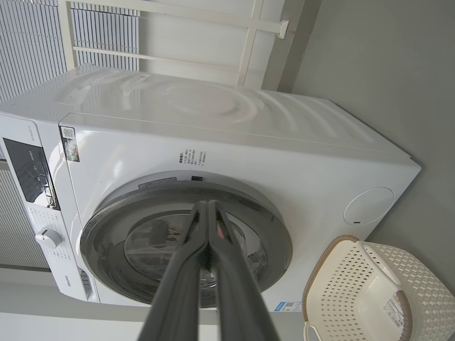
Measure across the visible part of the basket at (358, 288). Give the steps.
True span ~ 26.8 cm
Endpoints: (305, 288), (446, 288)
Span in pixels = 446 - 305 = 141 px
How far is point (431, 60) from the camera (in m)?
0.439
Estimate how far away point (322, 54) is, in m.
0.840
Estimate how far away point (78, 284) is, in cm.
61.9
